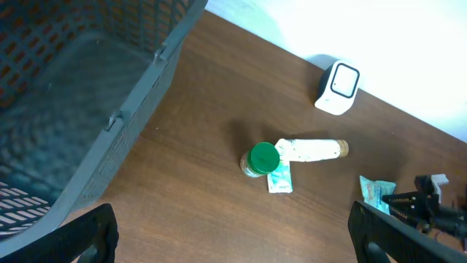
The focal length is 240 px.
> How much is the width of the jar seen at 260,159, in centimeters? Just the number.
6.1
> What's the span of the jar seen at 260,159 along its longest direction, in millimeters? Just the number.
91
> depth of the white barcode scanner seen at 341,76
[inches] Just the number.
25.3
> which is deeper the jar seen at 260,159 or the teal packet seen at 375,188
teal packet
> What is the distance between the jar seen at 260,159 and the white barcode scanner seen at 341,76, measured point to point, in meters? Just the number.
0.345
